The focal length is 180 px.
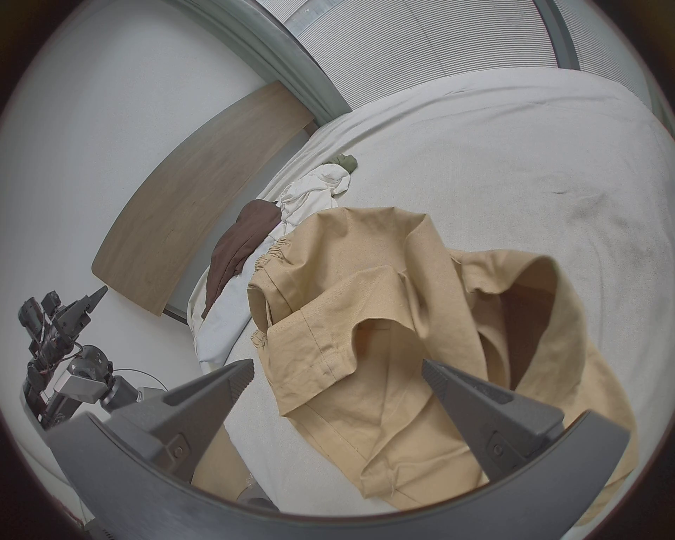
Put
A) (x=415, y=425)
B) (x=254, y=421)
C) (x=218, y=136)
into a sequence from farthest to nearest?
1. (x=218, y=136)
2. (x=254, y=421)
3. (x=415, y=425)

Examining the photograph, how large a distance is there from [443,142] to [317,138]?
827 mm

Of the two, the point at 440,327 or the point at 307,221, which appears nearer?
the point at 440,327

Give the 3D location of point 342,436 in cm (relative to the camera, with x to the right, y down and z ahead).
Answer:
(0.5, 14.7, 12.7)

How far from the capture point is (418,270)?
0.352 ft

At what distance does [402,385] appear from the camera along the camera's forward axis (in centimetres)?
12.9

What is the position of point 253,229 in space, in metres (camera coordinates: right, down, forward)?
(-0.208, -0.103, 0.425)

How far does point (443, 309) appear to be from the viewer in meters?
0.087

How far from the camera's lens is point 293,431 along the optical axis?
0.519ft

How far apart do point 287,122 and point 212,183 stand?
24.55 inches

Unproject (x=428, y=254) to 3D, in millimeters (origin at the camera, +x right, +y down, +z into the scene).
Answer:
(56, -10, 105)

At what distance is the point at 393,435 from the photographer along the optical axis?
0.368 feet

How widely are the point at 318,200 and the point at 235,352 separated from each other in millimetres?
329

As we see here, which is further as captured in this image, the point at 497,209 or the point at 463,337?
the point at 497,209

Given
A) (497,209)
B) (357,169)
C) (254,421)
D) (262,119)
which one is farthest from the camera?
(262,119)

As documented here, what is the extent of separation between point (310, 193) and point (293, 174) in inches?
15.37

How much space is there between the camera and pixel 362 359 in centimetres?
14.9

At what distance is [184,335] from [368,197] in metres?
1.016

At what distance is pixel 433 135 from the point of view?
29.1 cm

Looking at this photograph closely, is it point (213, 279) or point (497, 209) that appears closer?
point (497, 209)

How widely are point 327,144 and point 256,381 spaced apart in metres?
0.798

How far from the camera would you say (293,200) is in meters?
0.386

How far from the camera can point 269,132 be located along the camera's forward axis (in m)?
0.867
